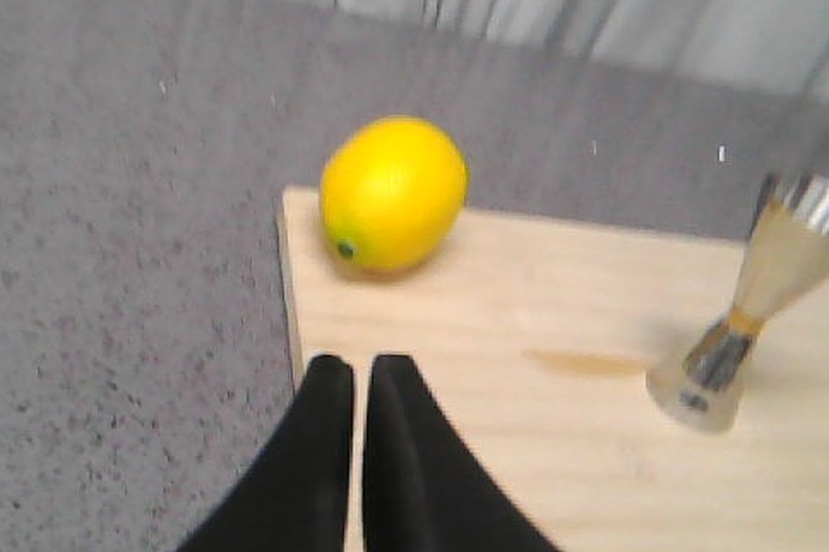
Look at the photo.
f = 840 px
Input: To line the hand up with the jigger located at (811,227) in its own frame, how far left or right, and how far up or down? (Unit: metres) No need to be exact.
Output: Go 0.17 metres right and 0.06 metres down.
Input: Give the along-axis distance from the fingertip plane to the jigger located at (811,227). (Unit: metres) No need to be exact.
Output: 0.19 metres in the pointing direction.
